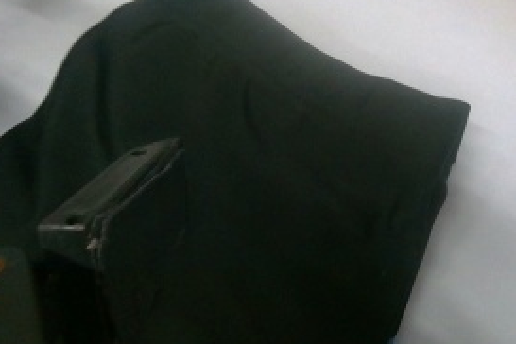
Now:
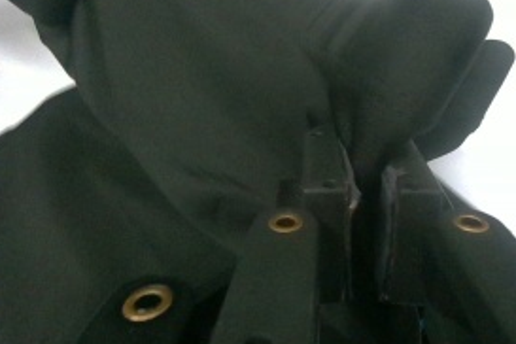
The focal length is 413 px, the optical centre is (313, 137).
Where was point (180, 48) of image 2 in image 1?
out of view
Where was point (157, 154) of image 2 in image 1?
out of view
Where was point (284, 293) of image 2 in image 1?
on the gripper
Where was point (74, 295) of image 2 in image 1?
out of view
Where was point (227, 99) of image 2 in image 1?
out of view
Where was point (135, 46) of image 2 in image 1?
out of view
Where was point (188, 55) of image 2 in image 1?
out of view
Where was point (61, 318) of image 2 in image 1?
out of view
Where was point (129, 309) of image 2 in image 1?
on the gripper
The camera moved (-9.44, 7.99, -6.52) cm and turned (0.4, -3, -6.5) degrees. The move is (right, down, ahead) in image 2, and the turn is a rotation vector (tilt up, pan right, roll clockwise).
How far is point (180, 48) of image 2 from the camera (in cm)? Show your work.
Same point in image 1: out of view, so can't triangulate
Depth by eye ≈ 13.3 cm
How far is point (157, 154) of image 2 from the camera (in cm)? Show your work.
Same point in image 1: out of view, so can't triangulate
Depth by eye ≈ 12.3 cm
